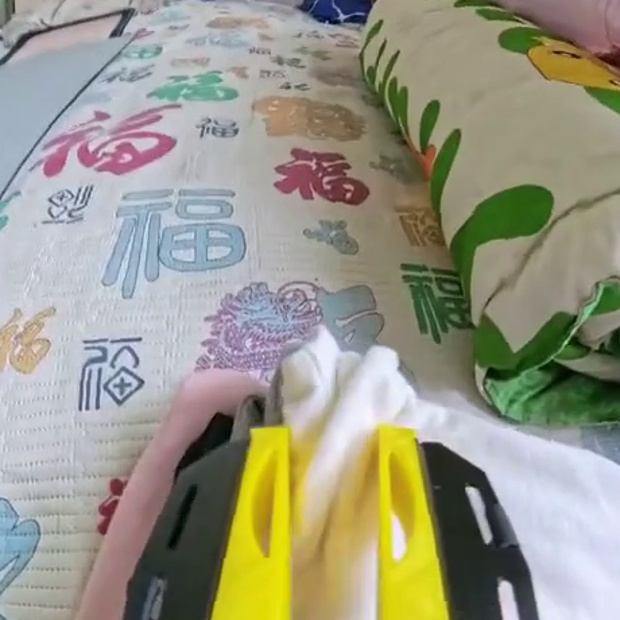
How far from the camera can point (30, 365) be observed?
0.307 m

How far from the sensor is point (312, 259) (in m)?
0.440

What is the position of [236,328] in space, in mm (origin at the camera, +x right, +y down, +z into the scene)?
(-69, 15, 361)

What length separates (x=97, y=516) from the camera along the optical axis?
0.240 meters

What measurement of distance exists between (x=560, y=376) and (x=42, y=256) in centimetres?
61.0

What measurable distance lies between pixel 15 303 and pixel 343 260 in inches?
14.17

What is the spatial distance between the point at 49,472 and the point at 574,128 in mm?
523

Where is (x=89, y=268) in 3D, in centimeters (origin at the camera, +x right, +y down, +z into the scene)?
(-23.3, -5.7, 38.5)

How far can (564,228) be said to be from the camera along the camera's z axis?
269 mm

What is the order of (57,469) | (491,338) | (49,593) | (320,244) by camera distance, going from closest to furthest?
(49,593) → (57,469) → (491,338) → (320,244)

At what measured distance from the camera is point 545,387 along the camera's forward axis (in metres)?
0.381

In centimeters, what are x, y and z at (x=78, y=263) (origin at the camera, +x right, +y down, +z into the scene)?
(-24.9, -6.5, 38.8)

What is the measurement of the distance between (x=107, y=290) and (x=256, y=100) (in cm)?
51.2

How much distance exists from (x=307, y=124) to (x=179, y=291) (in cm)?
43.6

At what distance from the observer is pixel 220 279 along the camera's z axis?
0.397 metres

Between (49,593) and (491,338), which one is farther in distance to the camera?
(491,338)

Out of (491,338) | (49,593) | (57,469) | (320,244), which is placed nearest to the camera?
(49,593)

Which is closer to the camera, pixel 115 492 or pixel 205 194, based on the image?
pixel 115 492

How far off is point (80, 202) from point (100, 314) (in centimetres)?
19.8

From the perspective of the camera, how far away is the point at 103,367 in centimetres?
31.7

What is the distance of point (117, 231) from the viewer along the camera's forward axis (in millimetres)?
426

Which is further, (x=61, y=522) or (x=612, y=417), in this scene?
(x=612, y=417)

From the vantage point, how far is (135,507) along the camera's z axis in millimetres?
208
